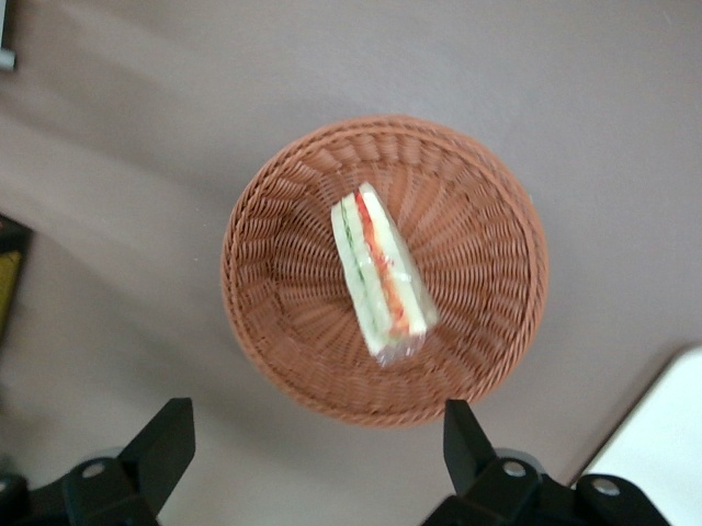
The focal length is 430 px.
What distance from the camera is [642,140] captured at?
0.388 m

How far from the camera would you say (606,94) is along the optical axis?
38.0 cm

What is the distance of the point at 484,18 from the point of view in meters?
0.371

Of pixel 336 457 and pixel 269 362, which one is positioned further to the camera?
pixel 336 457

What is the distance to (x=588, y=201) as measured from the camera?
405 millimetres

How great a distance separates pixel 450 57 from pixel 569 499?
375 mm

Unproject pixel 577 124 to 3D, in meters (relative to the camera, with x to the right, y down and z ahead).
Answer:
(0.205, -0.133, 0.388)

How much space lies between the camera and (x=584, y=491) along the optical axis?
0.308ft

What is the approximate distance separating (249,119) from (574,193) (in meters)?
0.319

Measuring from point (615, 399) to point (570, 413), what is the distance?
0.049m

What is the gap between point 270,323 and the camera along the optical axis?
431mm

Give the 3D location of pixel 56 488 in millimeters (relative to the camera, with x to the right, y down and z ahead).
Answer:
(-73, 54, 103)

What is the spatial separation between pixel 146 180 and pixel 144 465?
38.0 centimetres

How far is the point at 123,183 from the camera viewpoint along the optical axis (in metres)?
0.432

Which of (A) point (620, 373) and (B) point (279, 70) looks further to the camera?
(A) point (620, 373)

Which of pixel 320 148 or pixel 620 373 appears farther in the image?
pixel 620 373

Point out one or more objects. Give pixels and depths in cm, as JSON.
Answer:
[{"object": "sandwich", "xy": [377, 274], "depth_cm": 33.5}, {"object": "basket", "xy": [483, 231], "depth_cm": 40.5}]

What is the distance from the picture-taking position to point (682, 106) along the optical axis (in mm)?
378
